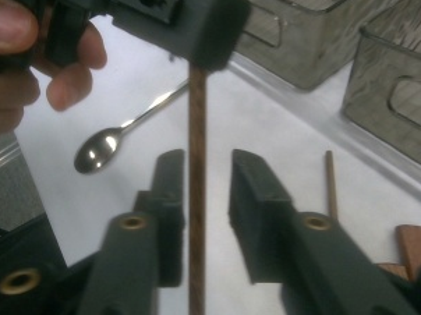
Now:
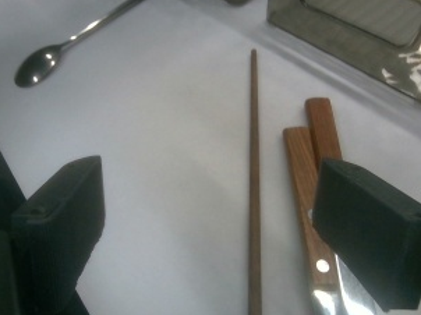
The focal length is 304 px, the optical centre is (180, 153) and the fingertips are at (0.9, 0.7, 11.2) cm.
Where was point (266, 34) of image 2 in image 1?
[341, 129]
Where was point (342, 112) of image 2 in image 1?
out of view
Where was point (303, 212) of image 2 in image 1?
out of view
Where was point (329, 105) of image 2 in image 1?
out of view
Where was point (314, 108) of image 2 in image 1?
[409, 240]
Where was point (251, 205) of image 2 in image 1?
out of view
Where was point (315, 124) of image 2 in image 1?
[413, 265]
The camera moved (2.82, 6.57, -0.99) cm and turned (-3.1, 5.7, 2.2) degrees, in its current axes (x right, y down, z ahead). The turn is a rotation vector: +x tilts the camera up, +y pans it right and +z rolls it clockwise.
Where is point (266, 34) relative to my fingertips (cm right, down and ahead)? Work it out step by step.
Match in image 1: (341, 129)
Lens distortion: small
Without the rotation = (341, 129) rotated by (3.1, -5.7, -2.2) degrees = (304, 108)
Disparity in y = 108 - 34 = 74 px
Pixels from centre = 108 - 153 = -45 px
Depth = (focal length * move down - pixels from centre * move ahead) / disparity = (304 * 6.57 - (-45) * (-0.99)) / 74 = (1997.28 - 44.55) / 74 = 1952.73 / 74 = 26.4 cm
Right of the camera = (x - centre x) * depth / focal length = (266 - 180) * 26.4 / 304 = 7.5 cm
Down from the camera = (y - centre y) * depth / focal length = (34 - 153) * 26.4 / 304 = -10.3 cm
Offset = (right, down, depth) - fingertips = (7.5, -10.3, 26.4) - (0.9, 0.7, 11.2) = (6.6, -11.0, 15.2) cm
Between the fingers? no
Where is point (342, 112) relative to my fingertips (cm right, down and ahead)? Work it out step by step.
Match in image 1: out of view, so can't triangulate
Depth by eye ~ 20.6 cm
Right of the camera = (x - centre x) * depth / focal length = (342 - 180) * 20.6 / 304 = 11.0 cm
Down from the camera = (y - centre y) * depth / focal length = (112 - 153) * 20.6 / 304 = -2.8 cm
Offset = (right, down, depth) - fingertips = (11.0, -2.8, 20.6) - (0.9, 0.7, 11.2) = (10.1, -3.5, 9.4) cm
Between the fingers? no
